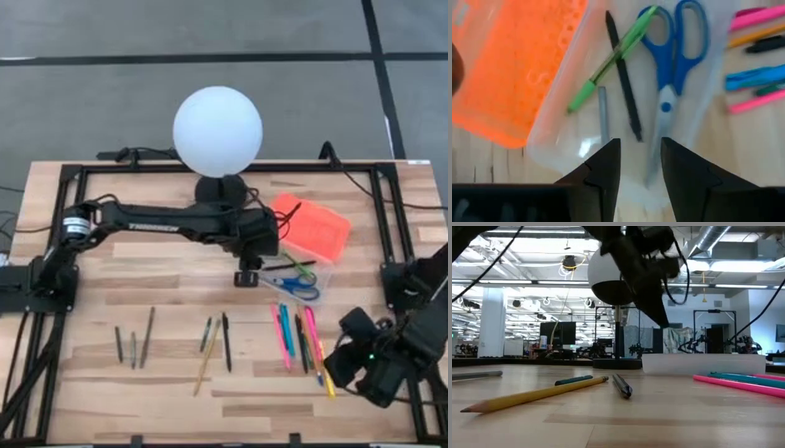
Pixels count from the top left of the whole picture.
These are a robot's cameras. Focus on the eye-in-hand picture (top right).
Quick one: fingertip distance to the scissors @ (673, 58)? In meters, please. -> 0.125 m
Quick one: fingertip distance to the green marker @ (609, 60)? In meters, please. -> 0.121 m
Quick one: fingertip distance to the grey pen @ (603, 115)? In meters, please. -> 0.103 m
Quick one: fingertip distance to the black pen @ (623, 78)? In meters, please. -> 0.110 m
